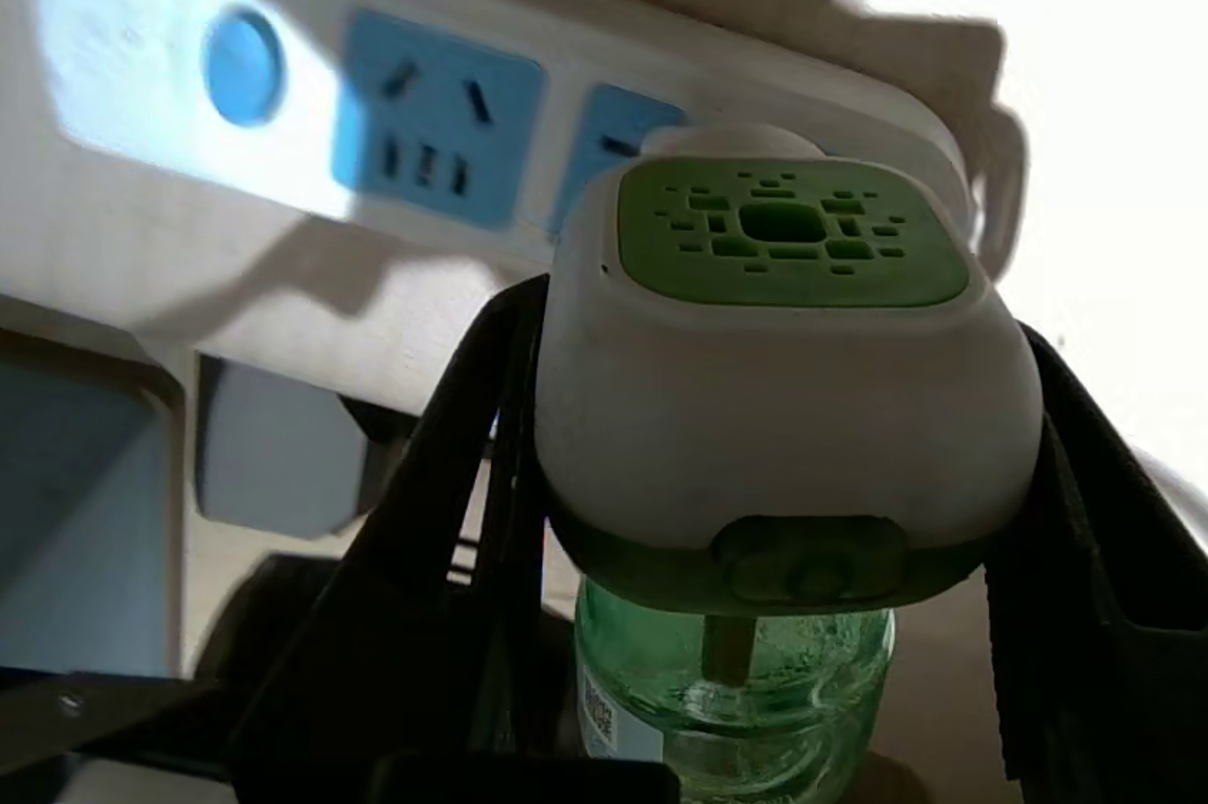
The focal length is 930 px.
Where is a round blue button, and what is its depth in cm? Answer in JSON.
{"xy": [241, 39], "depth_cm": 17.1}
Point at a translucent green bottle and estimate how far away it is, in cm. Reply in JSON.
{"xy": [756, 730], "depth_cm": 11.9}
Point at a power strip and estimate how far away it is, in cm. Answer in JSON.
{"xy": [305, 53], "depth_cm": 17.2}
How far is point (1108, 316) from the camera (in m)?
0.231
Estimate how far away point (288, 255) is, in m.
0.229
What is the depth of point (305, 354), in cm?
24.6
